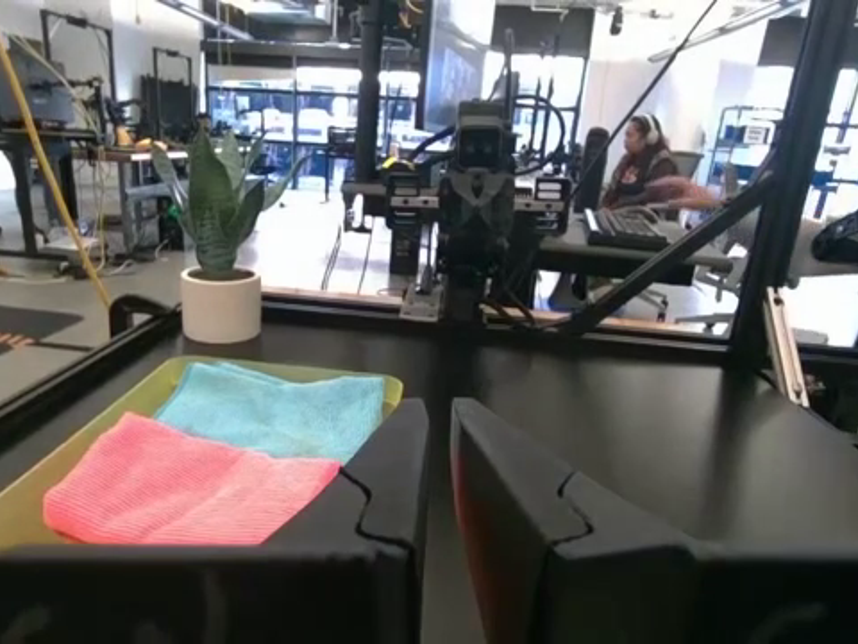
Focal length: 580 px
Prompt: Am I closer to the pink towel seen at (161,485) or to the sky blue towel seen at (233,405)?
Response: the pink towel

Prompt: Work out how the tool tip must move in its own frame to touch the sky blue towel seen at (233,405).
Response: left by 12.1 cm, then down by 13.7 cm, then forward by 27.2 cm

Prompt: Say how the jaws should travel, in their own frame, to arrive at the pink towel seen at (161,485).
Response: left by 13.4 cm, then down by 13.3 cm, then forward by 17.0 cm

